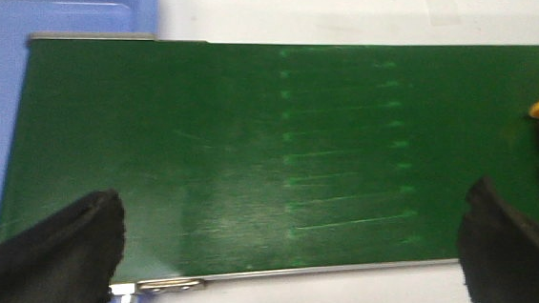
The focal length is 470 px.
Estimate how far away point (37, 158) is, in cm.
26.8
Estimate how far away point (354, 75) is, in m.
0.318
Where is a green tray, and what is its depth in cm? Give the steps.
Location: (250, 157)
Edges: (298, 266), (301, 45)
Size in the image = sqrt((301 - 298)^2 + (266 - 45)^2) = 221 px
Real size: about 14.4 cm
Depth = focal length * real size / size in the image = 470 * 14.4 / 221 = 30.6 cm
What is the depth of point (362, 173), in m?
0.293
